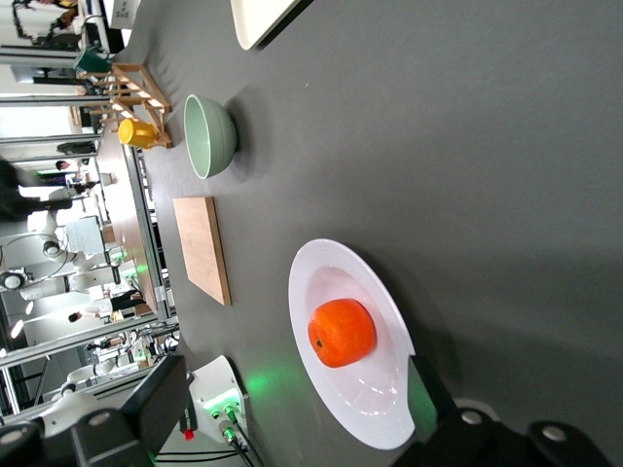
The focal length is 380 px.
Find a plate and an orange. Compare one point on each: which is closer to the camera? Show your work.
Plate: pixel (321, 263), depth ≈ 40.8 cm
Orange: pixel (343, 333), depth ≈ 36.4 cm
Depths: 36.4 < 40.8
Answer: orange
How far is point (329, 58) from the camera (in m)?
0.373
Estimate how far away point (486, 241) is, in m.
0.265
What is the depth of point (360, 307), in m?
0.386
